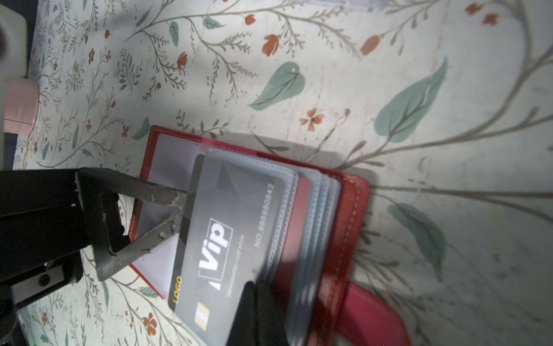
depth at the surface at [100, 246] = 124 millimeters.
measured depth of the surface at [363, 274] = 95 millimeters.
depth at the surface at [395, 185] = 91 millimeters.
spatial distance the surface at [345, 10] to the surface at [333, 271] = 111 millimeters.
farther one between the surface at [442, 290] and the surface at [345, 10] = The surface at [345, 10].
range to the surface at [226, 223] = 102 millimeters.
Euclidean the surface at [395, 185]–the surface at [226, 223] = 75 millimeters.
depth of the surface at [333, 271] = 92 millimeters.
